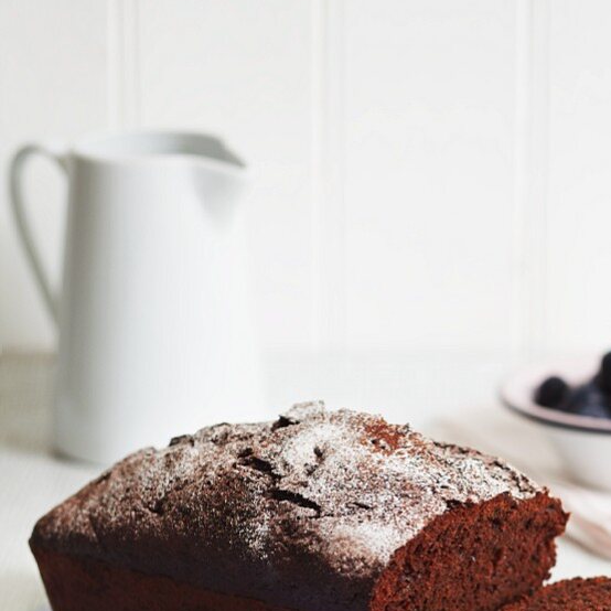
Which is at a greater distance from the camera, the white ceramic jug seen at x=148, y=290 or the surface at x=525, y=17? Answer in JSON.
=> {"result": "surface at x=525, y=17"}
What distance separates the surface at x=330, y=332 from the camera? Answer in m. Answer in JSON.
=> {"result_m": 1.47}
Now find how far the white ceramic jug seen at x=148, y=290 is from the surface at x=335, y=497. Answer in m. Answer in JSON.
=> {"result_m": 0.31}
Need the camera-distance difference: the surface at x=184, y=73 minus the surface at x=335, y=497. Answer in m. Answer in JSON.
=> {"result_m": 0.56}
